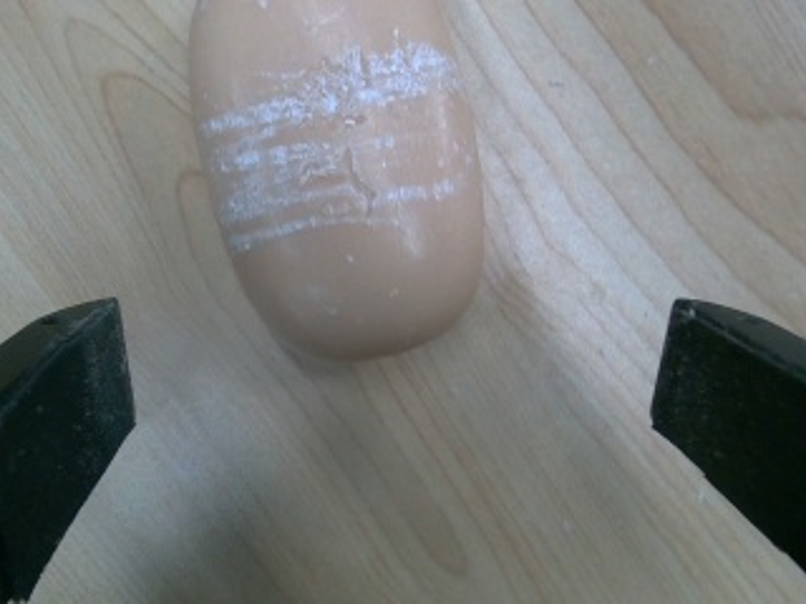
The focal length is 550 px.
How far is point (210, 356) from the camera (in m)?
0.139
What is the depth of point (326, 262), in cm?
10.9
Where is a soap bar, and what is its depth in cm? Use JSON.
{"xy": [341, 177], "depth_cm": 10.7}
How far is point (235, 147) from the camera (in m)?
0.108
